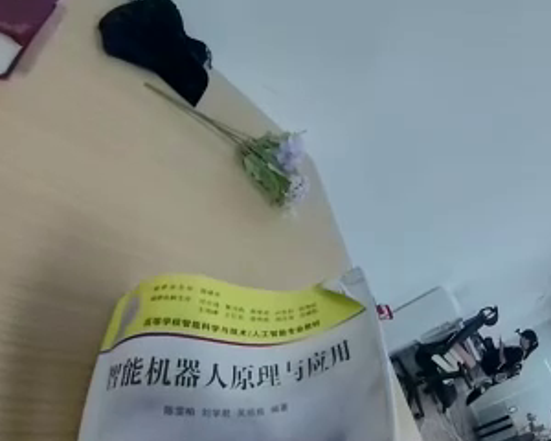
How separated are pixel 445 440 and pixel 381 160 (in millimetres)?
3206

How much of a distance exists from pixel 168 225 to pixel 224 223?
89 mm

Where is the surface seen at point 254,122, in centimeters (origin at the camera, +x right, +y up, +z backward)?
(-5.7, 23.8, -72.7)

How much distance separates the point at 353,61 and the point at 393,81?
0.480 feet

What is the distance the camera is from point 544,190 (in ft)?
4.047

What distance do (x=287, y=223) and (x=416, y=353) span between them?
2243 millimetres

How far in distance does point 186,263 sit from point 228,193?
0.167m

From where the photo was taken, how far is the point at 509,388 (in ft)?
9.792

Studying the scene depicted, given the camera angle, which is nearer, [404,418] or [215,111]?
[404,418]

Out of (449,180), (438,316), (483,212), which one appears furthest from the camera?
(438,316)

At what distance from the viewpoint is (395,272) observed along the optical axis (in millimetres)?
1681

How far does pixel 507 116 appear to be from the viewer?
2.944ft

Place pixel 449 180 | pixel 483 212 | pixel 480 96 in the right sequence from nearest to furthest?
1. pixel 480 96
2. pixel 449 180
3. pixel 483 212

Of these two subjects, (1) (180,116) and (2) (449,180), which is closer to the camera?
(1) (180,116)

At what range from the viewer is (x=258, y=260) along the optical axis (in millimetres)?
385

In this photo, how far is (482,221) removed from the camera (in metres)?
1.394

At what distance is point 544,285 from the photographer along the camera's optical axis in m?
2.721

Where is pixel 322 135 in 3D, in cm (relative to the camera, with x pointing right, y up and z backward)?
(13.9, 28.1, -93.9)

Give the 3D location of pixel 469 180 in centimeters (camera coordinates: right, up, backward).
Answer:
(88.3, 24.8, -114.9)

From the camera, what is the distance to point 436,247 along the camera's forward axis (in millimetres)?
1533

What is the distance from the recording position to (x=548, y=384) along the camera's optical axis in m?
2.568

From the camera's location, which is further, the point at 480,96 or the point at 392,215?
the point at 392,215

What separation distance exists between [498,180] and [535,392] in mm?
4639
